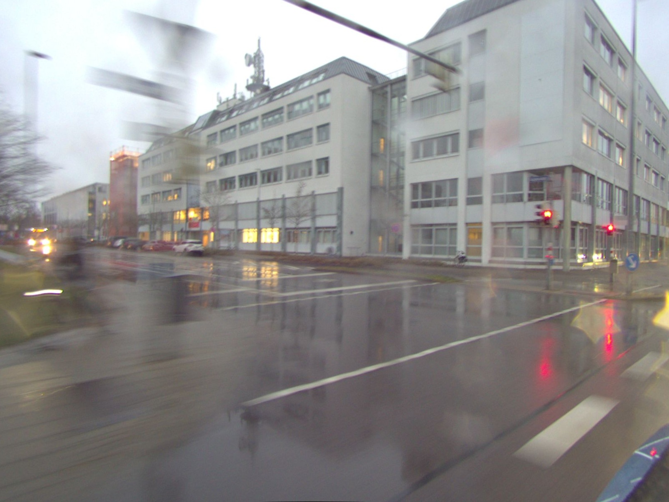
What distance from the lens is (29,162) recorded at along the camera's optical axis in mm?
19256

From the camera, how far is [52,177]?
21.2 m

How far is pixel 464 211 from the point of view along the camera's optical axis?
3321cm

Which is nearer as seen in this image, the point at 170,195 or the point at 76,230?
the point at 76,230

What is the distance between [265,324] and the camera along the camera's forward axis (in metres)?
52.5

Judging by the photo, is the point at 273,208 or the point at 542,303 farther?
the point at 273,208

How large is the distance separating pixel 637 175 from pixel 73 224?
47.9 meters

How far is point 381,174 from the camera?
48502mm

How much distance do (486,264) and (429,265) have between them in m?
4.79

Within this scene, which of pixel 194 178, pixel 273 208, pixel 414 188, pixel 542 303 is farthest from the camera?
pixel 194 178

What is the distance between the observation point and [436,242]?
116ft

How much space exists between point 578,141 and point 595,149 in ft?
11.8

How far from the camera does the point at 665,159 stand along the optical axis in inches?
1970

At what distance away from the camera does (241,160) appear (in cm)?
5679

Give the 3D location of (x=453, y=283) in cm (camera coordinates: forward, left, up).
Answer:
(1676, -471, -123)

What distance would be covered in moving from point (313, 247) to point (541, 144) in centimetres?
2440

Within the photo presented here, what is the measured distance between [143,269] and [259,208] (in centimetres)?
3164

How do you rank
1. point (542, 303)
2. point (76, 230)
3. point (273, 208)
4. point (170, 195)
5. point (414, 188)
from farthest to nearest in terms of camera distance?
point (170, 195) > point (273, 208) > point (414, 188) > point (542, 303) > point (76, 230)

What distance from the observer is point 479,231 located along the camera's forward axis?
35946 mm

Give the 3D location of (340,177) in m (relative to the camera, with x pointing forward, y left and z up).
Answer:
(42.91, -0.53, 7.32)

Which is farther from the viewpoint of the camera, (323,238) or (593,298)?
(323,238)

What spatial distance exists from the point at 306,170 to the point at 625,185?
99.2ft

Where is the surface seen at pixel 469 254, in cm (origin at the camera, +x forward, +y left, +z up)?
(3330, -1063, -24)
